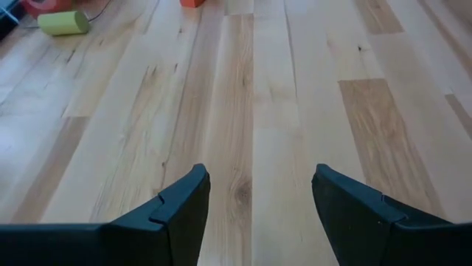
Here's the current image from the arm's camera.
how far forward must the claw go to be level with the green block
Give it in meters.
0.282 metres
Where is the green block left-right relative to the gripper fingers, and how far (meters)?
0.267 metres left
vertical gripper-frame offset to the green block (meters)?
0.092 metres up
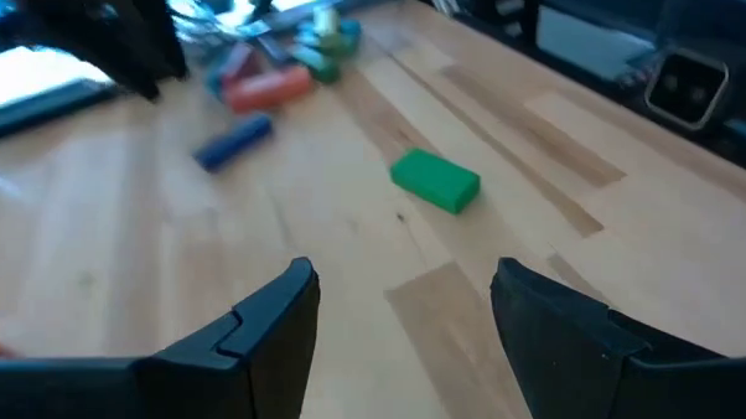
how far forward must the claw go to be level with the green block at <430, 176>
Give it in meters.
0.175 metres
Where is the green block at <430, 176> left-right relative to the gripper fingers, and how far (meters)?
0.034 metres right
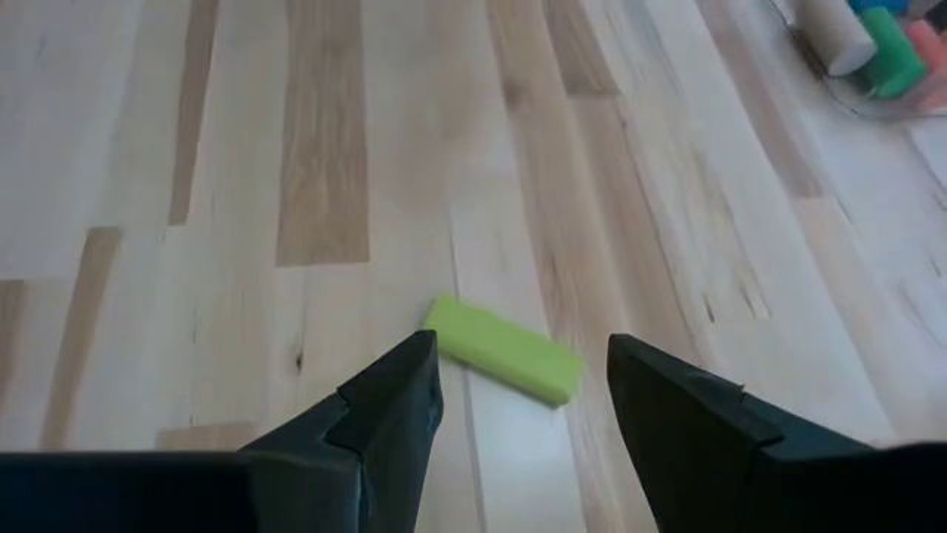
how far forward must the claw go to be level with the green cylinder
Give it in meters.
0.275 metres
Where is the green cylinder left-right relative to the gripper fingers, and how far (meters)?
0.285 metres right
